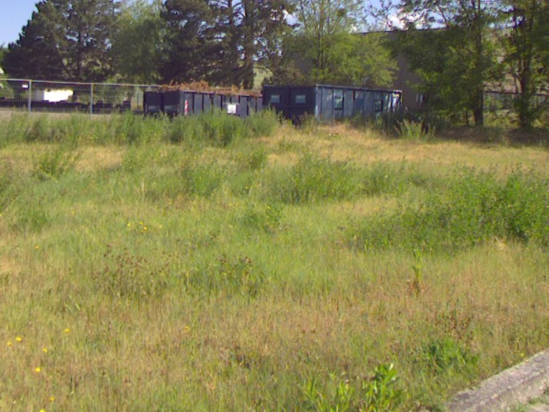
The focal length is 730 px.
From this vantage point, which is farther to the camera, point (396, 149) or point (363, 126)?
point (363, 126)

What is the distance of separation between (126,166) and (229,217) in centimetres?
535

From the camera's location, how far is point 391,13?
102 ft

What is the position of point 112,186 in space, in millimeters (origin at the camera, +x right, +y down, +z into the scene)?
(-2283, -244, 10229)

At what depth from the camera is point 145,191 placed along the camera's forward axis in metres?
9.80

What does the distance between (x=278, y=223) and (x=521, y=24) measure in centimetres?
2525

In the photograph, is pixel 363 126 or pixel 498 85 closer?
pixel 363 126

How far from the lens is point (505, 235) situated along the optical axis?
786 cm

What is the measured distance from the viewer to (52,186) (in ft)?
32.5

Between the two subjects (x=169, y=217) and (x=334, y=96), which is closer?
(x=169, y=217)

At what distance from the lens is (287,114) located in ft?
91.8

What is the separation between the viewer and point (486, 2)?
107ft

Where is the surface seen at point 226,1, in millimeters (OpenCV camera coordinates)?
(-4494, -18978, 70024)

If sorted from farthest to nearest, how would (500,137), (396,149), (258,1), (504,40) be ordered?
(258,1)
(504,40)
(500,137)
(396,149)

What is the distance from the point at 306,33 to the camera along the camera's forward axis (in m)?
61.6

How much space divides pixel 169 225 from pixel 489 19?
2315 cm

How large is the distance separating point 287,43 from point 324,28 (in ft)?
12.9

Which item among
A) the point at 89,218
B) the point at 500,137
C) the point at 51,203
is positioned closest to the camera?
the point at 89,218

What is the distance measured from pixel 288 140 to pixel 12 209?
1469 cm

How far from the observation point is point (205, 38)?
2431 inches

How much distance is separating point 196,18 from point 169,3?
2723 mm

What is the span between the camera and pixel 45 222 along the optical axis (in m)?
7.65

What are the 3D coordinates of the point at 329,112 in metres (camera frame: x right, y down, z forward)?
(2.00, -3.37, 28.06)
